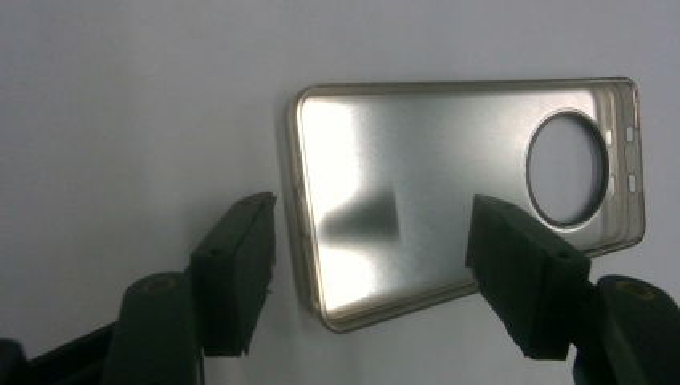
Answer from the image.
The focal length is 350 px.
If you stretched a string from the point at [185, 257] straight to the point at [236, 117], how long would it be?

Approx. 4.4 cm

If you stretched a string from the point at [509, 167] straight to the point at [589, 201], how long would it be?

Approx. 5.7 cm

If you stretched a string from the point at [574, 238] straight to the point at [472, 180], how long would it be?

Approx. 6.8 cm

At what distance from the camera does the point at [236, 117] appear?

Approx. 10.6 cm

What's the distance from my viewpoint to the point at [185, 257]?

Approx. 10.2 cm

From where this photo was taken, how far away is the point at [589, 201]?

Approx. 17.0 cm

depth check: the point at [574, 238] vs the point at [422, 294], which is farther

The point at [574, 238]

